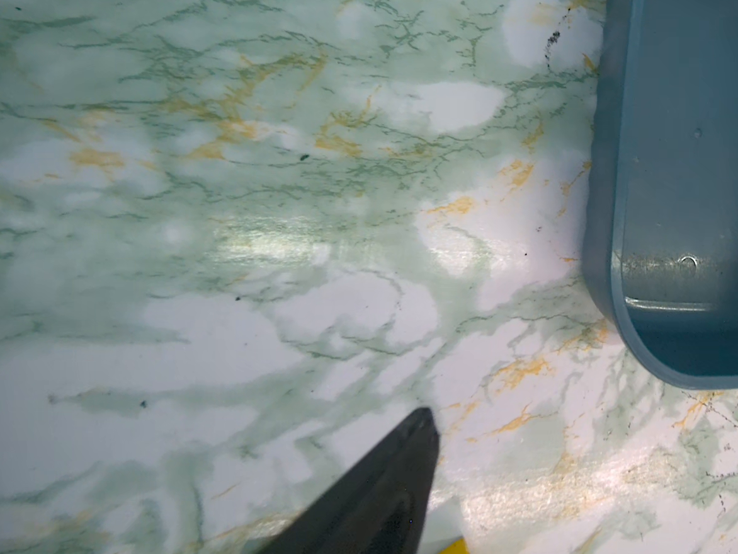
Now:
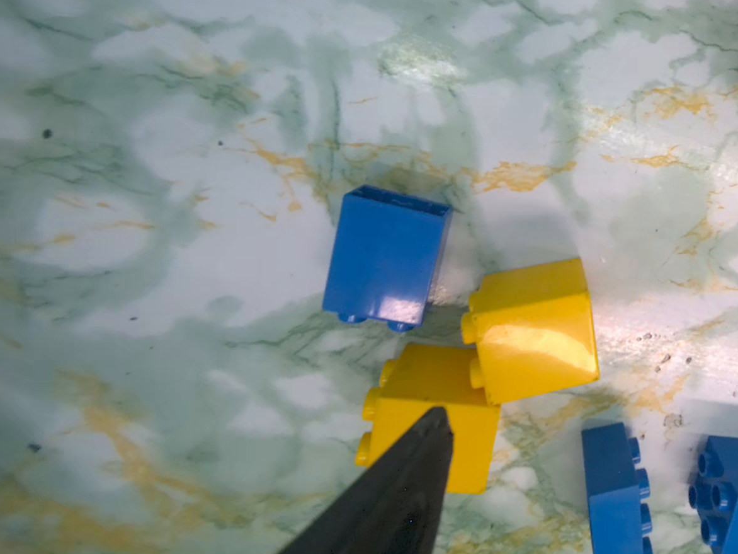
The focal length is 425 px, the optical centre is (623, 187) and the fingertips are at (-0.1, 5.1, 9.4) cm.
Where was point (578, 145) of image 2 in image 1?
[443, 440]
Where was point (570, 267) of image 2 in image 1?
out of view
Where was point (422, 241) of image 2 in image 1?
out of view
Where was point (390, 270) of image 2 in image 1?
out of view
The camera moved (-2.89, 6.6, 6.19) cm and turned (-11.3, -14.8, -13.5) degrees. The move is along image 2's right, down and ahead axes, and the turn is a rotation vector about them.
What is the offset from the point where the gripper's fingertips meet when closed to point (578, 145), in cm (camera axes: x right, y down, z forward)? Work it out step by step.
Match in image 1: (443, 440)
Lens distortion: small, but non-square pixels can throw off triangulation
Depth ≈ 16.4 cm
Right of the camera = (x - centre x) × depth / focal length = (578 - 623) × 16.4 / 425 = -1.7 cm
Down from the camera = (y - centre y) × depth / focal length = (145 - 187) × 16.4 / 425 = -1.6 cm
From the fingertips = (right, down, depth) - fingertips = (-1.7, -1.6, 16.4) - (-0.1, 5.1, 9.4) = (-1.6, -6.7, 7.0) cm
Between the fingers? no
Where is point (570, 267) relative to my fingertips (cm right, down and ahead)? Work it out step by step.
Match in image 1: out of view, so can't triangulate
Depth ≈ 16.5 cm
Right of the camera ≈ -2.1 cm
Down from the camera ≈ 2.9 cm
From the fingertips = (right, down, depth) - fingertips = (-2.1, 2.9, 16.5) - (-0.1, 5.1, 9.4) = (-2.0, -2.2, 7.1) cm
Between the fingers? no
